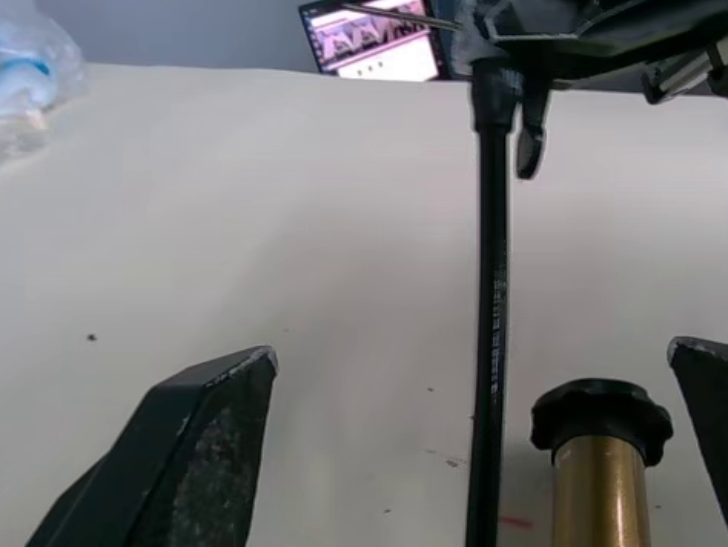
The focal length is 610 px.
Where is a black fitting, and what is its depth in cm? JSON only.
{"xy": [590, 407], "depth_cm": 18.7}
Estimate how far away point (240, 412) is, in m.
0.083
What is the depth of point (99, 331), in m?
0.287
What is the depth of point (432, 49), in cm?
97.7
